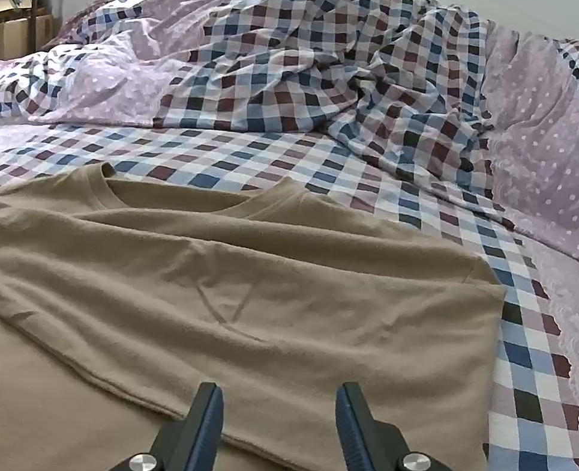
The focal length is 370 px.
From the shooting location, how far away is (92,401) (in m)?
0.14

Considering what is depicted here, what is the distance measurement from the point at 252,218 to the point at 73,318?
0.15 m

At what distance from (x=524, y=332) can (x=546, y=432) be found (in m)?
0.10

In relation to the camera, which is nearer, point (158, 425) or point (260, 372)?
point (158, 425)

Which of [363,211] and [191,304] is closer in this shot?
[191,304]

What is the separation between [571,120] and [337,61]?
42.6 cm

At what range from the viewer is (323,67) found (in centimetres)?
60.1

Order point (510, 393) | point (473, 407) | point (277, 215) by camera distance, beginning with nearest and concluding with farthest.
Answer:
point (473, 407), point (510, 393), point (277, 215)

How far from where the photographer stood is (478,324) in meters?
0.23

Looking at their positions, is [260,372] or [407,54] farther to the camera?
[407,54]

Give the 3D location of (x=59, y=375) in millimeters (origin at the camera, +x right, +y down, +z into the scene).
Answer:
(-115, 65, 149)

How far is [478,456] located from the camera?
146mm

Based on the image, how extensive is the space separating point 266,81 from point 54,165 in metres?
0.33

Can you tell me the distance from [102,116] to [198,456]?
56.5 centimetres

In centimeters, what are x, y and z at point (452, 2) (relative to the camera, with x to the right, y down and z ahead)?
(41.2, -62.0, 74.6)

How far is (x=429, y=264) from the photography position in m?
0.27

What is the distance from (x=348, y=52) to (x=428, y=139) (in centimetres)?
27.0

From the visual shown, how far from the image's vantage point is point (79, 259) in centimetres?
21.9

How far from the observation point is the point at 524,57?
1.947 feet

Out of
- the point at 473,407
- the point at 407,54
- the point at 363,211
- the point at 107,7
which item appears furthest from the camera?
the point at 107,7

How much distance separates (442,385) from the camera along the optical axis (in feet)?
0.59

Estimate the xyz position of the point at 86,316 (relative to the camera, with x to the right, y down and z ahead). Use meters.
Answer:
(-0.112, 0.041, 0.177)

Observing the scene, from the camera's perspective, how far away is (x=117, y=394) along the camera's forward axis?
0.486ft
